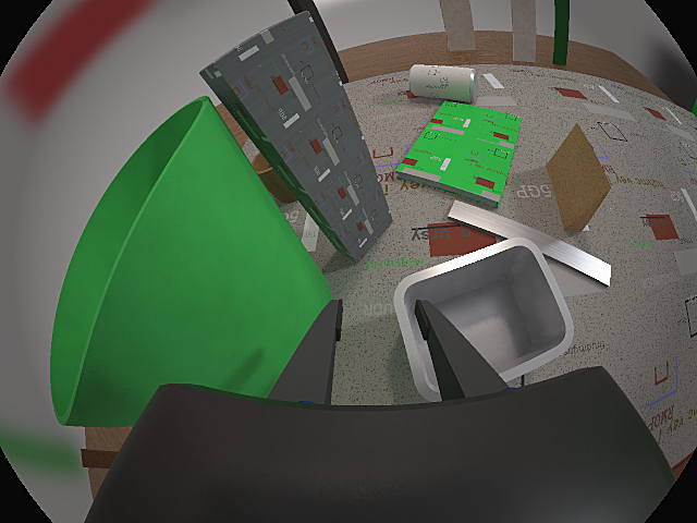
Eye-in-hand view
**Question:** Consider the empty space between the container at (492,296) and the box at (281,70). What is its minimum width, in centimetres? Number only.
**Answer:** 8.0

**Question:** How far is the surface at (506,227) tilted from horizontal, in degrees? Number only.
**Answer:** 0

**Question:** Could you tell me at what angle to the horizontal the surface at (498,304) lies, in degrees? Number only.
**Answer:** 0

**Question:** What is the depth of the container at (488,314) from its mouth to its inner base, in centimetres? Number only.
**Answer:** 7.0

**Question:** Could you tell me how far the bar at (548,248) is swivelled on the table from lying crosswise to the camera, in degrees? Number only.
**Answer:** 33

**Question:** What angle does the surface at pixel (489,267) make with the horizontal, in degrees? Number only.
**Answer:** 90

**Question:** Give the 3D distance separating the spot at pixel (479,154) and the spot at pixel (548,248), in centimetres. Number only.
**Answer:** 15.4

